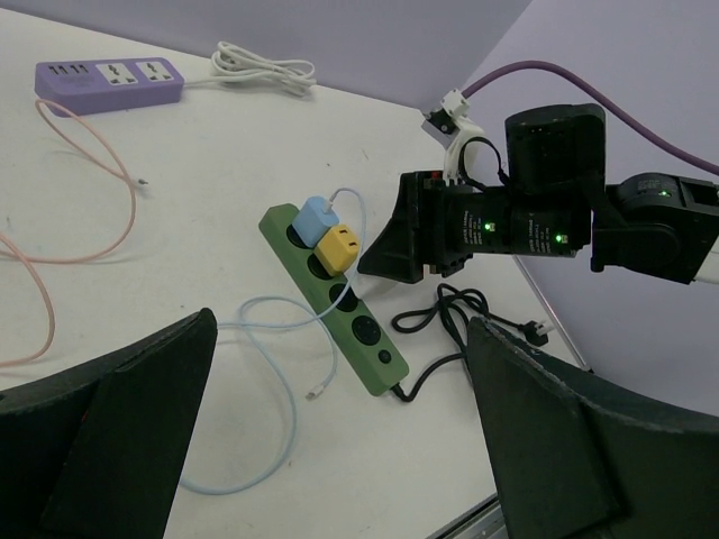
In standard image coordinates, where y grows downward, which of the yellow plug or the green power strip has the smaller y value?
The yellow plug.
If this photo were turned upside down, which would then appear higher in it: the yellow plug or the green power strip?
The green power strip.
